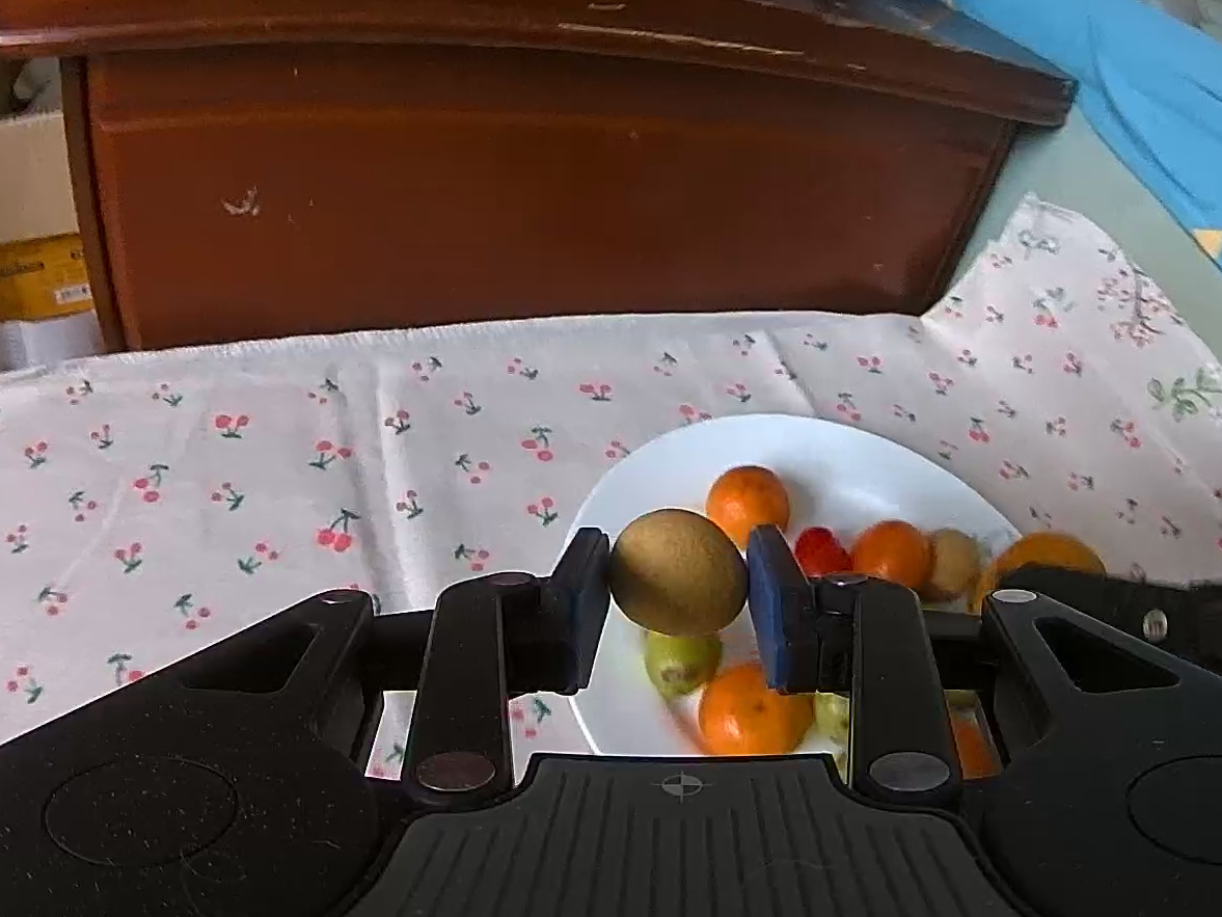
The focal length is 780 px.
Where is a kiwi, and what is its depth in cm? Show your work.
Pixel: (674, 566)
Edges: (677, 509), (677, 636)
Span in the image = 636 − 509 = 127 px
Physical span ≈ 2.5 cm
Distance = focal length × physical span / span in the image = 780 × 2.5 / 127 = 15.4 cm
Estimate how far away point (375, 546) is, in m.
0.243
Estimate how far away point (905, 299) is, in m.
0.446
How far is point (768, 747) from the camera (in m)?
0.199
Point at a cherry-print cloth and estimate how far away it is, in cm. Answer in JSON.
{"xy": [69, 529], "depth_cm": 20.3}
